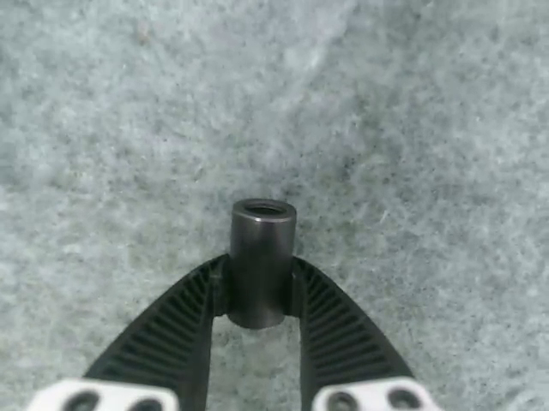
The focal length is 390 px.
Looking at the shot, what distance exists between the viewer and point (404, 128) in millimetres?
132

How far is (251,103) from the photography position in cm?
12.5

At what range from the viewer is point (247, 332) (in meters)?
0.140

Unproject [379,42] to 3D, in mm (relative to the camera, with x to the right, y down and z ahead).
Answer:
(35, -52, 127)

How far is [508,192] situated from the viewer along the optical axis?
0.455ft

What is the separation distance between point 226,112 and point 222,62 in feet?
0.053

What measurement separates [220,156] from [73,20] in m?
0.059

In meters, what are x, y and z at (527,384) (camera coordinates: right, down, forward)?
(0.101, 0.072, 0.152)

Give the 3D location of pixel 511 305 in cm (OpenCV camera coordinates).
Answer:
(9.0, 3.8, 14.5)

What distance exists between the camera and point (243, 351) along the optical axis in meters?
0.142

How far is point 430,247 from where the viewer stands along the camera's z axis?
139mm

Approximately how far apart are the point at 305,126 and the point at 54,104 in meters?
0.078

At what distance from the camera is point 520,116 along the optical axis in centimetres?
13.5

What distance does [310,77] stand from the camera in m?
0.127

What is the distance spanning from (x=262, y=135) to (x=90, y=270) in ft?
0.240

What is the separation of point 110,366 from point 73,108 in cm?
7.9

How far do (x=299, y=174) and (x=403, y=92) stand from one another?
0.044 meters

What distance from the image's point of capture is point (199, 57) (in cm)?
12.3
